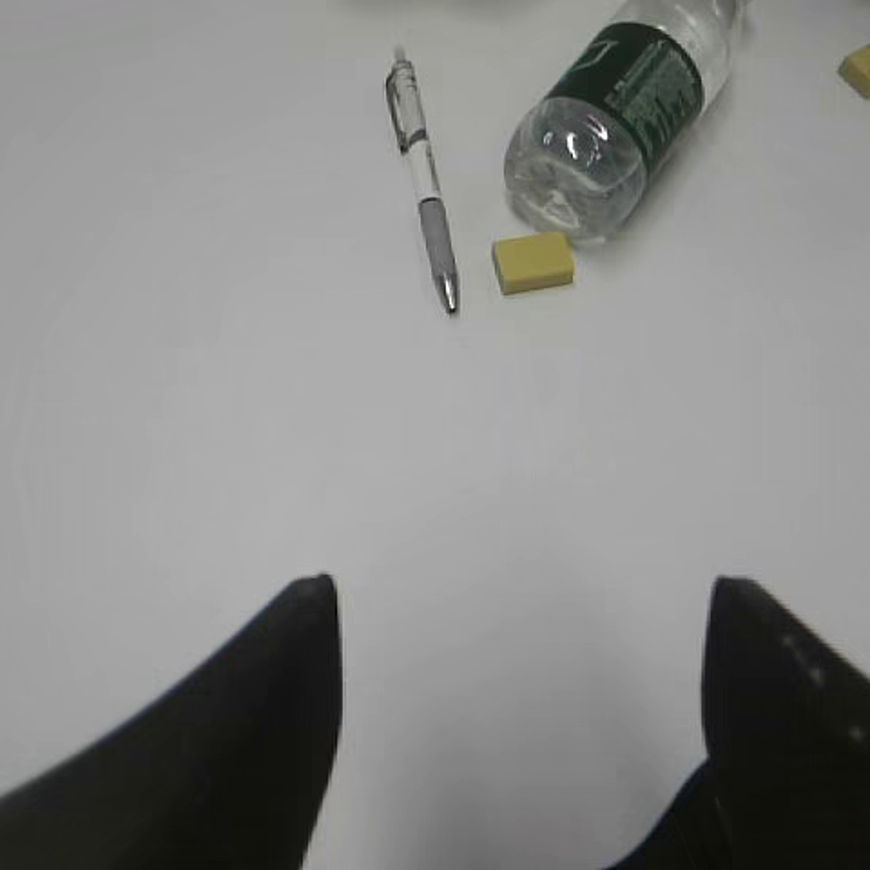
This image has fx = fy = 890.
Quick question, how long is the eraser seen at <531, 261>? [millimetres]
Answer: about 34 mm
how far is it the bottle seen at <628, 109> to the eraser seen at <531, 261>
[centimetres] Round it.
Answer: about 7 cm
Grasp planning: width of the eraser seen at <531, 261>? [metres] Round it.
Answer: about 0.02 m
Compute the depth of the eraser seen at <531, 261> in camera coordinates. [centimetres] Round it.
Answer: about 38 cm
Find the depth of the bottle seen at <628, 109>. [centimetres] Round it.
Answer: about 36 cm
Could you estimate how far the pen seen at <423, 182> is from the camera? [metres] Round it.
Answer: about 0.39 m
